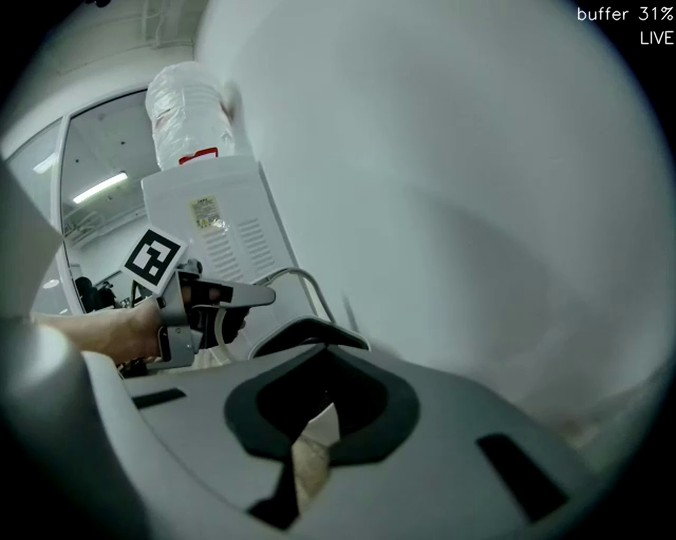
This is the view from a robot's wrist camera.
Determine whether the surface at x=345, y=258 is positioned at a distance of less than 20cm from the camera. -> No.
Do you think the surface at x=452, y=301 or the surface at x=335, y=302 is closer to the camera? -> surface at x=452, y=301
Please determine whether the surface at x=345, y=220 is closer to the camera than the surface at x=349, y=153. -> No.
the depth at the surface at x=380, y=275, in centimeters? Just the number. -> 21.9
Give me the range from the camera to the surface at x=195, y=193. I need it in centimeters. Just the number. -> 24.9
